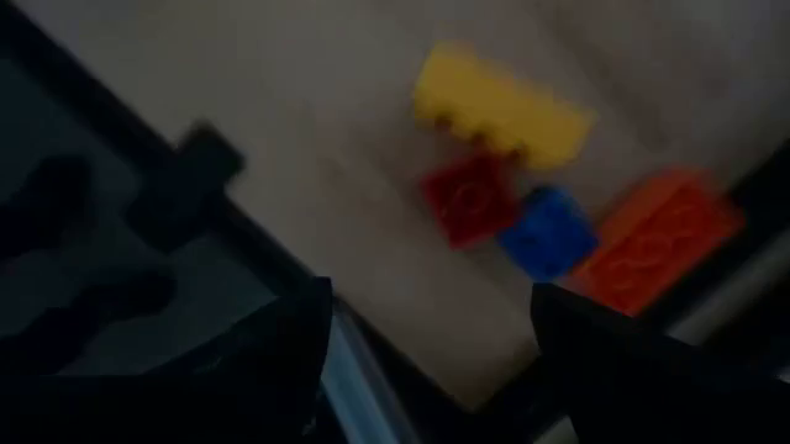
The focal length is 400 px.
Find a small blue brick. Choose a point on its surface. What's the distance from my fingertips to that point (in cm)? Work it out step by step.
Where the fingertips would meet: at (437, 292), depth ≈ 10.9 cm
Small blue brick: at (546, 232), depth ≈ 16.6 cm
Forward = object depth - fingertip depth = 16.6 - 10.9 = 5.7 cm
Right of the fingertips ≈ 5.0 cm
Down from the fingertips ≈ -1.5 cm
Distance = √(forward² + right² + down²) = √(5.7² + 5.0² + (-1.5)²) = 7.7 cm
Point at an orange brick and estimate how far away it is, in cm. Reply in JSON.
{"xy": [648, 241], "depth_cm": 16.7}
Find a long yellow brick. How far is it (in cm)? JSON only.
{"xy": [500, 104], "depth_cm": 14.9}
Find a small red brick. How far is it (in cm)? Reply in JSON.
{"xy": [469, 195], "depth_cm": 16.8}
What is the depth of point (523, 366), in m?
0.201
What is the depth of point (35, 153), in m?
0.174
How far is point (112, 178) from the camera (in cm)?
17.7
